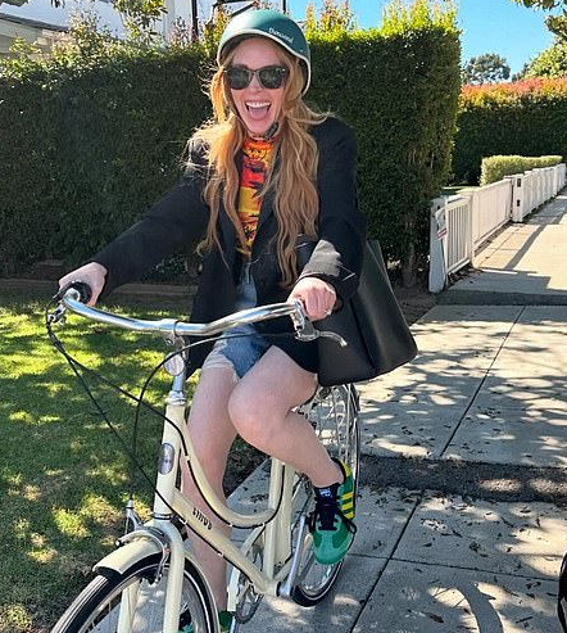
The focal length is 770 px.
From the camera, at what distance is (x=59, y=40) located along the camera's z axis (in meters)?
13.6

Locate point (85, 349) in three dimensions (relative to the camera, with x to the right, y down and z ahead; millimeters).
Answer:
(-1746, 291, 6848)

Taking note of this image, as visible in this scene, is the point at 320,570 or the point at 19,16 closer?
the point at 320,570

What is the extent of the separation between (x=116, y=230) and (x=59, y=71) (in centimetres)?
208

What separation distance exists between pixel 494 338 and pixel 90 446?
12.2 feet

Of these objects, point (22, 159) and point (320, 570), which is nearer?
point (320, 570)

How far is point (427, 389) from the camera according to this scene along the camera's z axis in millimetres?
5511

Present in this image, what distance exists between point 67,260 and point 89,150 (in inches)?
64.2

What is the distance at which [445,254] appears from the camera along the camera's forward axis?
28.4 feet

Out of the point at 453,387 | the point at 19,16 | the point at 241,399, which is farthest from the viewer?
the point at 19,16

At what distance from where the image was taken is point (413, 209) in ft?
27.7

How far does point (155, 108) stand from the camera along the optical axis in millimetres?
9149

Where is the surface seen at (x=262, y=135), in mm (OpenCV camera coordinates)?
(-70, -603, 2553)

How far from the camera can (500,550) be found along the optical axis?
3369 mm

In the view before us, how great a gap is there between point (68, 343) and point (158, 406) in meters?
2.17

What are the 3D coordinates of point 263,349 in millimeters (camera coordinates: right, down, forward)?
(-64, 107, 2521)

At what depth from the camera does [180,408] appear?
1.97 m

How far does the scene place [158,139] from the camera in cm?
922

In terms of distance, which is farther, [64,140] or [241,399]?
[64,140]

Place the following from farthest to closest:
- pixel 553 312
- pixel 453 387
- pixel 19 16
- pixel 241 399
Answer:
pixel 19 16
pixel 553 312
pixel 453 387
pixel 241 399

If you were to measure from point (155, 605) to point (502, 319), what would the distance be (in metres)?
6.01

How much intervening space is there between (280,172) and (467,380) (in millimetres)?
3577

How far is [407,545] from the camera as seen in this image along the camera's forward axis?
136 inches
